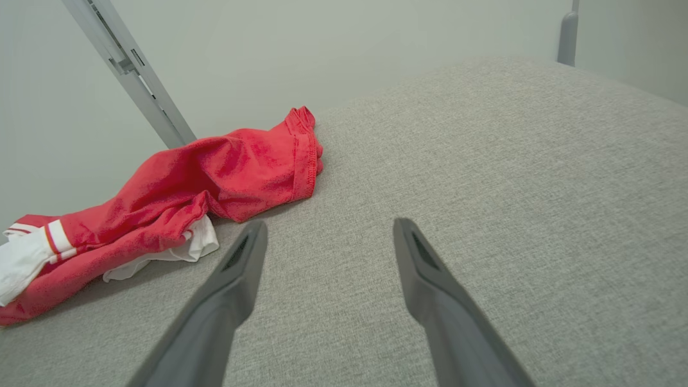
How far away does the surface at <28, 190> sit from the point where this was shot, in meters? Roughly 0.706 meters.
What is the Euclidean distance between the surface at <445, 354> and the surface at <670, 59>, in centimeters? Roughly 132.5 centimeters.
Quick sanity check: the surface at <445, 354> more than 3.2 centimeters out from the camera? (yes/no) Yes.
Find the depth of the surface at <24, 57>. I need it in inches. Roughly 22.4 inches.
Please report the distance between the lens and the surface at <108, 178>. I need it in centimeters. Roughly 74.2 centimeters.
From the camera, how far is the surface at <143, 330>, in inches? Roughly 8.4 inches.
